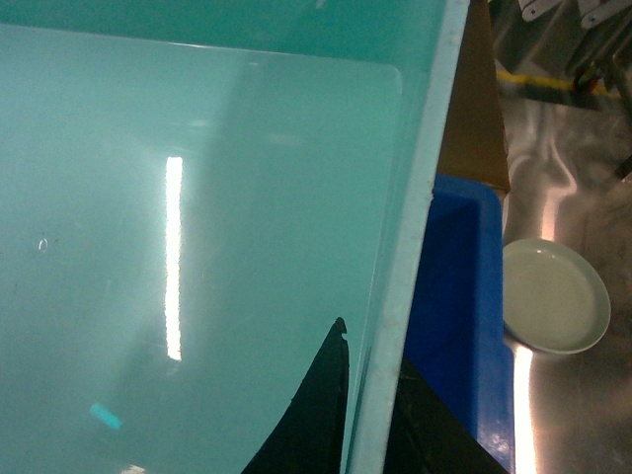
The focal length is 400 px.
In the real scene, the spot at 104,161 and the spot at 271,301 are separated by 4.0 inches, point to point.
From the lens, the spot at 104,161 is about 7.1 inches away.
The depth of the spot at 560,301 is 25.5 inches.
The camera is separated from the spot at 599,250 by 28.2 inches.
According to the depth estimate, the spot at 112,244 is 6.7 inches from the camera.
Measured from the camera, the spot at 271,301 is 6.3 inches away.
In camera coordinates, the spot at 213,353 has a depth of 6.1 inches.
